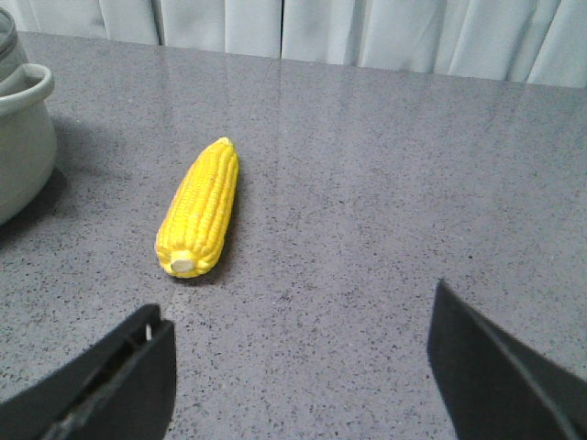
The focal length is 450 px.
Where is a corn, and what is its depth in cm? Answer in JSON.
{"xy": [190, 236], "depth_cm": 32.6}
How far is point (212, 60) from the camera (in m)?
0.708
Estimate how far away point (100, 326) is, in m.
0.316
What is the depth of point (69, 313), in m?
0.323
